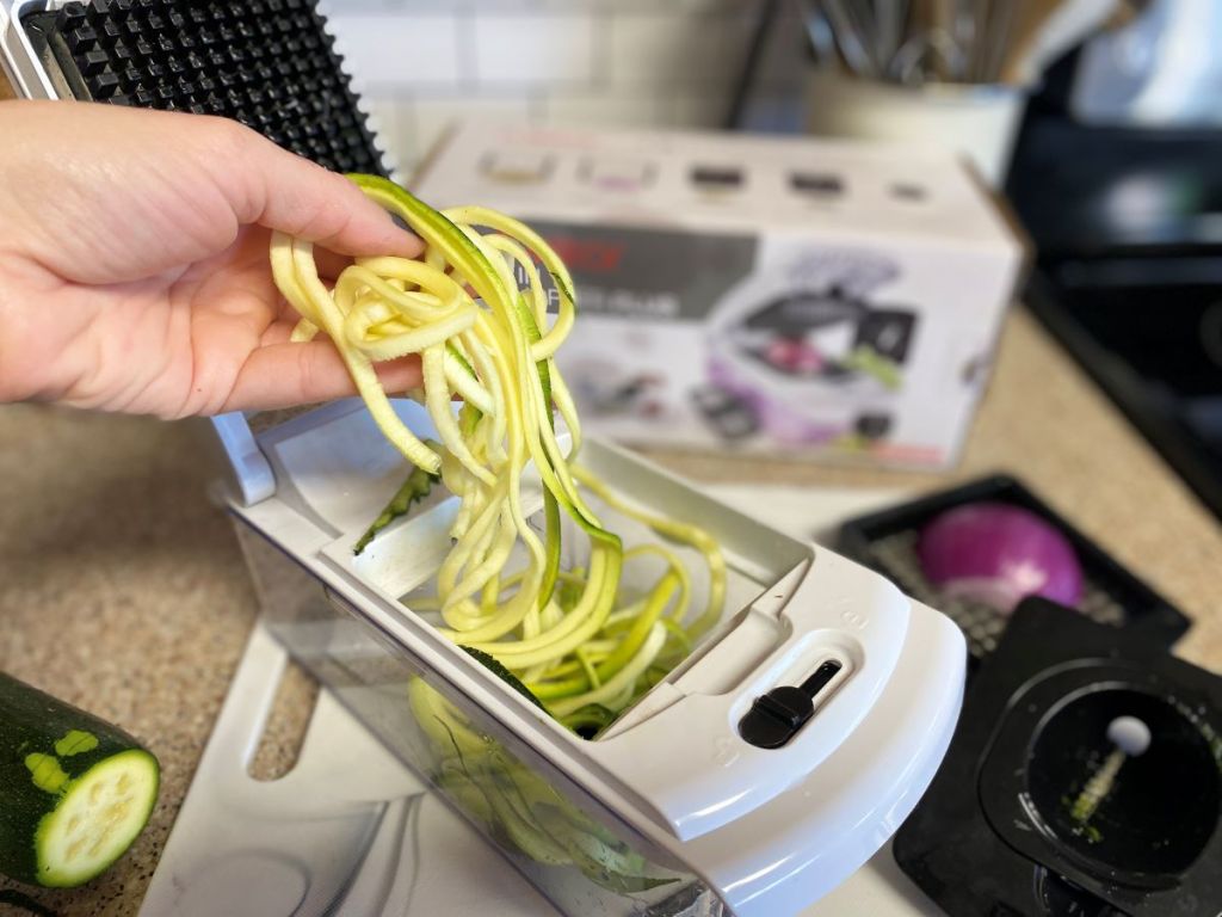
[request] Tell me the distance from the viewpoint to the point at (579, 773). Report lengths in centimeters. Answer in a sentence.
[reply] In camera coordinates, the point at (579, 773) has a depth of 35.5cm.
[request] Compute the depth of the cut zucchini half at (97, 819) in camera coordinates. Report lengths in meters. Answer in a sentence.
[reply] The depth of the cut zucchini half at (97, 819) is 0.397m.
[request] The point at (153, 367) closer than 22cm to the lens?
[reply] No
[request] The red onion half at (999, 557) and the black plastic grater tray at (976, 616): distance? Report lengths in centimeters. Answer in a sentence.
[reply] The vector from the red onion half at (999, 557) to the black plastic grater tray at (976, 616) has a length of 2.9cm.
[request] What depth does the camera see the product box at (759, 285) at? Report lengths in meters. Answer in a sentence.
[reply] The camera sees the product box at (759, 285) at a depth of 0.558m.
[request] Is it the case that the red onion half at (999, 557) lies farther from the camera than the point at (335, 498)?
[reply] Yes
